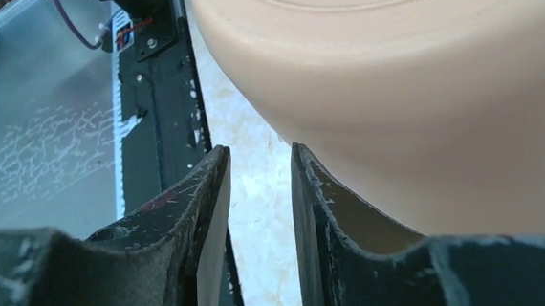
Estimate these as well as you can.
The side offset from the fingertips to the container near column 454, row 54 works out to 53 mm right.
